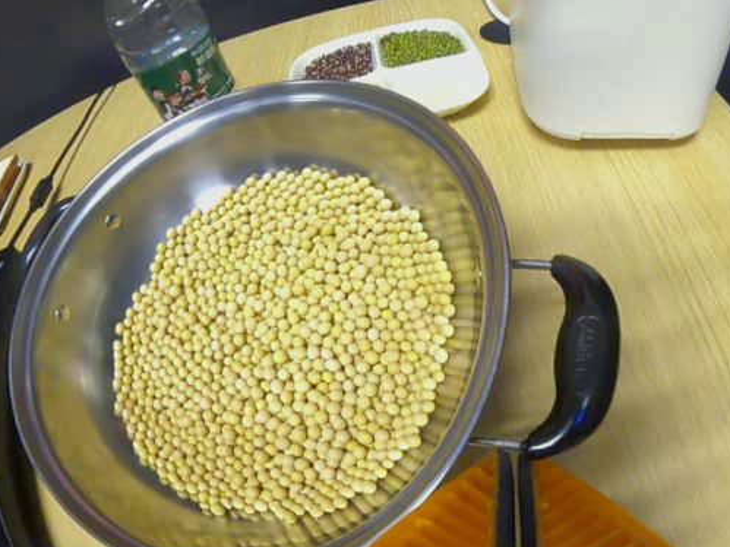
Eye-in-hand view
Q: Depth reading at the surface at x=667, y=199?
A: roughly 0.218 metres
Q: If I'm looking through this camera, how far away is the point @ x=625, y=12?
A: roughly 0.162 metres
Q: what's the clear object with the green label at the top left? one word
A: Bottle
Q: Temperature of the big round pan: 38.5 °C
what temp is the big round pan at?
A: The big round pan is at 38.5 °C.
Q: Does the surface at x=641, y=484 lie beyond 0.07 metres of the camera? Yes or no?
A: yes
Q: The surface at x=634, y=534 closer than the surface at x=138, y=300? Yes or no?
A: yes
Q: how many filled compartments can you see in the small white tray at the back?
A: There are two filled compartments visible.
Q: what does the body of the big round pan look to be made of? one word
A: Metal
